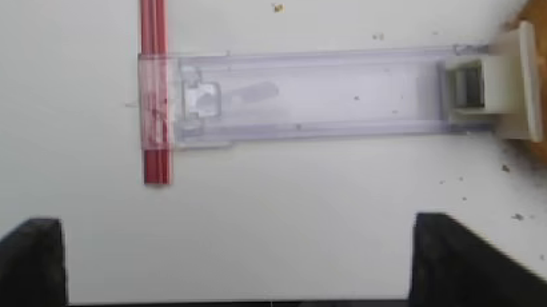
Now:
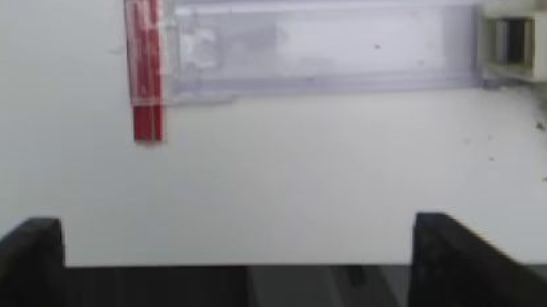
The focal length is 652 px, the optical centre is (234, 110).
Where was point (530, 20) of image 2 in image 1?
[479, 65]
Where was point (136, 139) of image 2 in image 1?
[145, 181]
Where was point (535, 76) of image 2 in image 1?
[487, 110]
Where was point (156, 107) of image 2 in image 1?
[164, 151]
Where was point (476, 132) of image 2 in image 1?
[449, 174]
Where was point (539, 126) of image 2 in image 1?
[505, 168]
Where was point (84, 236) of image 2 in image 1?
[96, 274]
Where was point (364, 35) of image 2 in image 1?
[345, 88]
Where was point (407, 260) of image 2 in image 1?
[394, 296]
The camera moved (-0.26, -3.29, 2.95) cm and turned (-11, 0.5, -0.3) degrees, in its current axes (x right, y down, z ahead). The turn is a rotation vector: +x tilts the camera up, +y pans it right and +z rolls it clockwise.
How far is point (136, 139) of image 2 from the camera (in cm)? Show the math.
In image 1: (145, 181)
Lens distortion: small
Corrected for the turn = (145, 181) rotated by (11, -0.5, 0.3) degrees = (139, 55)
Parallax in y = 55 - 139 = -84 px
Pixels from centre = 55 - 110 = -55 px
Depth = (focal length * move down - pixels from centre * move ahead) / parallax = (652 * (-3.29) - (-55) * 2.95) / (-84) = (-2145.08 - (-162.25)) / (-84) = -1982.83 / (-84) = 23.6 cm
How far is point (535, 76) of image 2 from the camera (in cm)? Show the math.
In image 1: (487, 110)
Lens distortion: small
Corrected for the turn = (487, 110) rotated by (11, -0.5, 0.3) degrees = (485, -15)
Parallax in y = -15 - 76 = -91 px
Pixels from centre = -15 - 110 = -125 px
Depth = (focal length * move down - pixels from centre * move ahead) / parallax = (652 * (-3.29) - (-125) * 2.95) / (-91) = (-2145.08 - (-368.75)) / (-91) = -1776.33 / (-91) = 19.5 cm
